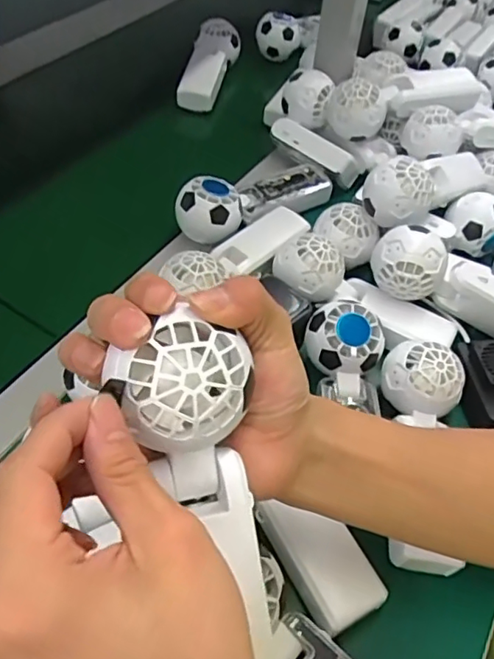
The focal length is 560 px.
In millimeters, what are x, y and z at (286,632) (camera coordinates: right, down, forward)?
(23, 179, 326)

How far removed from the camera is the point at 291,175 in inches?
23.76

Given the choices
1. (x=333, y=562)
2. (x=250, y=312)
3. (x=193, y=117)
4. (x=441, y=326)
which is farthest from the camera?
(x=193, y=117)

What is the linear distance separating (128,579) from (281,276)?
0.353m

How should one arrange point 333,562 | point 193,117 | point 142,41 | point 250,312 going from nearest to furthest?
point 250,312 < point 333,562 < point 193,117 < point 142,41

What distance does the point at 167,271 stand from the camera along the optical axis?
46.3cm

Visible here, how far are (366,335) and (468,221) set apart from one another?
0.642ft

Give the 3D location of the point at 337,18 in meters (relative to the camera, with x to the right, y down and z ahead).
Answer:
(0.112, -0.383, 0.684)

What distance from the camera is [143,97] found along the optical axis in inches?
36.25

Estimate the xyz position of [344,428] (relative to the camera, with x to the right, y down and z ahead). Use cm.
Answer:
(5.1, 5.1, 28.6)

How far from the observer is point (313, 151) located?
0.608 m

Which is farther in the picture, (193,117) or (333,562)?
(193,117)

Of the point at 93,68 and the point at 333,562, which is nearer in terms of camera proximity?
the point at 333,562

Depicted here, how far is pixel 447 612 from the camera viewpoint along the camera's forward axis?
1.179ft

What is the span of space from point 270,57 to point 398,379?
0.595 meters

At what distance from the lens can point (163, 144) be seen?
77.9cm

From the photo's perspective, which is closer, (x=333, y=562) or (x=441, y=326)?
(x=333, y=562)

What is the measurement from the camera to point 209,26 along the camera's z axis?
78.7 centimetres

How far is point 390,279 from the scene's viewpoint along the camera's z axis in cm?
46.7

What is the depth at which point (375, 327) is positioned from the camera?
0.439 metres

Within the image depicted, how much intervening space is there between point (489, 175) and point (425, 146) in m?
0.077

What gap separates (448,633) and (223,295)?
283mm

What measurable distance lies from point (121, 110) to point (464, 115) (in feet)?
1.954
